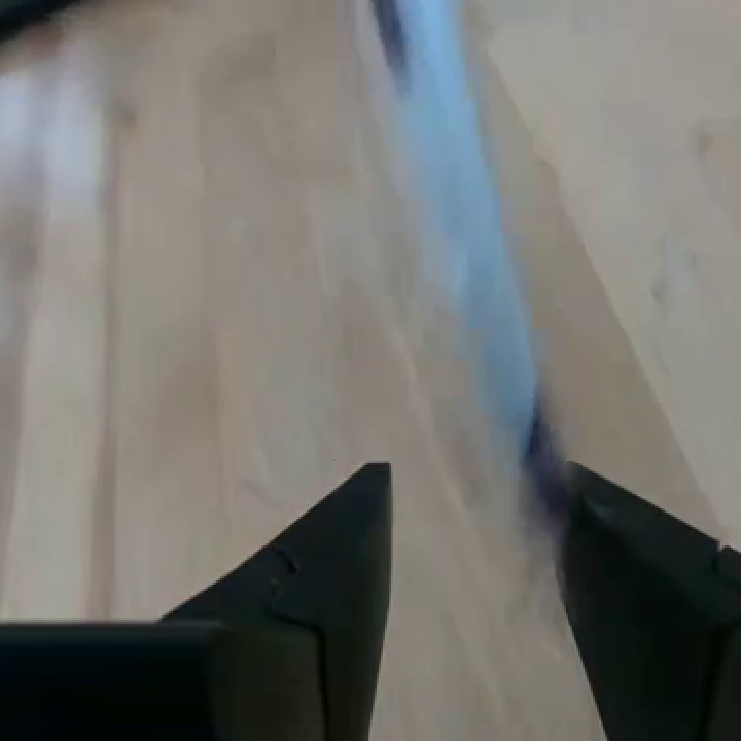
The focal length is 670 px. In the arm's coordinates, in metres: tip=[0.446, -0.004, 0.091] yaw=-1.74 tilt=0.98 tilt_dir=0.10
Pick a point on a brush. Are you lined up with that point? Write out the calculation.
Brush: at (515, 392)
Spot straight below the gripper: (558, 601)
Offset right in the image ≈ -0.006 m
Offset up in the image ≈ 0.062 m
Image right, in the arm's axes = (cos(yaw), sin(yaw)) = (cos(-1.74), sin(-1.74)) = (-0.168, -0.986)
Image up, in the arm's axes = (-sin(yaw), cos(yaw)) = (0.986, -0.168)
Move = offset right * image right + offset up * image up = -0.006 * (-0.168, -0.986) + 0.062 * (0.986, -0.168) = (0.062, -0.004) m
New position = tip + move = (0.446, -0.004) + (0.062, -0.004) = (0.508, -0.008) m
Distance to move = sqrt(0.062^2 + (-0.004)^2) = 0.062 m
Lined up (within 0.02 m)? 0.062 >= 0.02, so no
